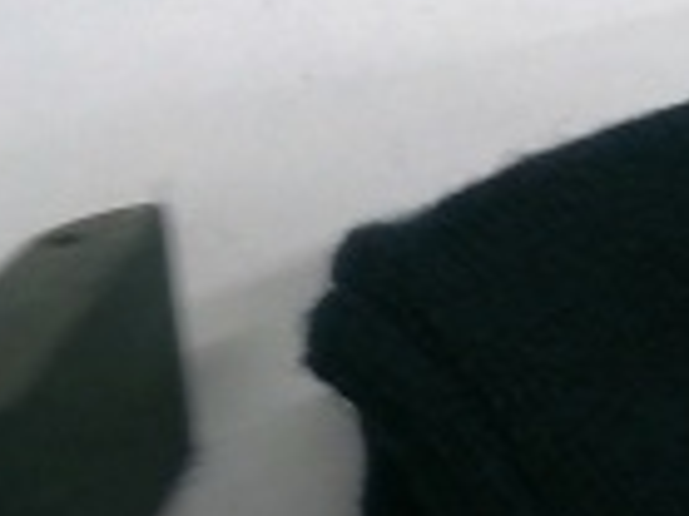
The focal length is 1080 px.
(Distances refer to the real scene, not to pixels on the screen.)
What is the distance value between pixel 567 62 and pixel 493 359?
0.182 ft

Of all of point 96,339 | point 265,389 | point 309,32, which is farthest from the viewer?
point 309,32

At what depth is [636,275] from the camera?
0.320 ft

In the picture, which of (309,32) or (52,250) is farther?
(309,32)

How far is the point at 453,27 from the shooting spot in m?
0.134

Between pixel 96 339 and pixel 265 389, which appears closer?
pixel 96 339

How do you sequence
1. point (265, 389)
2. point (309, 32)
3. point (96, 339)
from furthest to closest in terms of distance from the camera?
point (309, 32) > point (265, 389) > point (96, 339)

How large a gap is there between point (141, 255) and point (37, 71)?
0.040 metres

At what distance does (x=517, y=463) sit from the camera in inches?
3.39

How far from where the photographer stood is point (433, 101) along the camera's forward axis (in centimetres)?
12.8

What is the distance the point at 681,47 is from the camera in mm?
136

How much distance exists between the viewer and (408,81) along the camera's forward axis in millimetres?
129

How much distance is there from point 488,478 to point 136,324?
3.1 cm

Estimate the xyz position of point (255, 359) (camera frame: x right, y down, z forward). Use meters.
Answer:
(-0.008, 0.010, 0.108)

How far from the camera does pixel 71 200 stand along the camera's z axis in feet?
0.382

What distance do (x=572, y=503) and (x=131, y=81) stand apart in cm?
6.9

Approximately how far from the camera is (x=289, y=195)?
119 mm

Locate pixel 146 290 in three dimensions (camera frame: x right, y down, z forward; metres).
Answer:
(-0.016, 0.003, 0.093)

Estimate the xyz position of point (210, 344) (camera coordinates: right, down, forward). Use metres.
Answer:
(-0.013, 0.009, 0.109)

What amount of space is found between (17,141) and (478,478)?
0.208 ft

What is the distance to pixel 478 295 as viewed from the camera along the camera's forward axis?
0.310ft
